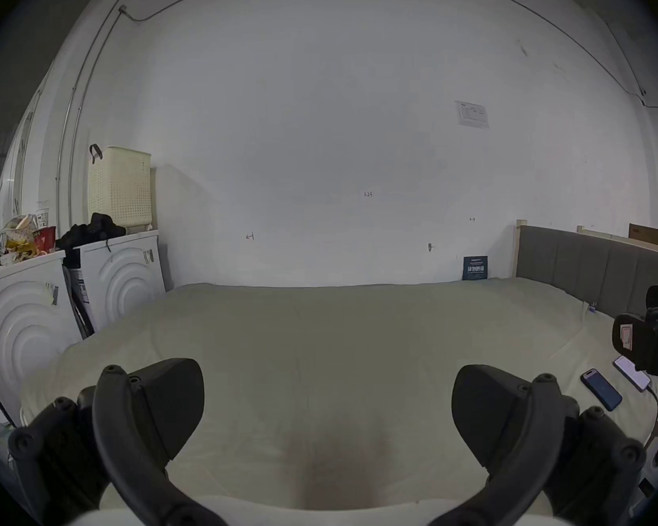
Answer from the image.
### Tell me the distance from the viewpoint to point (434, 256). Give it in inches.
It's roughly 45.6 inches from the lens.

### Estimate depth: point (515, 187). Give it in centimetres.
Looks like 102.7 centimetres.

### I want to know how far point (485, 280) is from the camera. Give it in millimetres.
Roughly 1098 millimetres.

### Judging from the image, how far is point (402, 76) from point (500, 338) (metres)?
1.351 metres

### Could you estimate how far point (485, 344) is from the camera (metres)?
Roughly 0.515 metres from the viewpoint.

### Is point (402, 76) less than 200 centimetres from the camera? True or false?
true

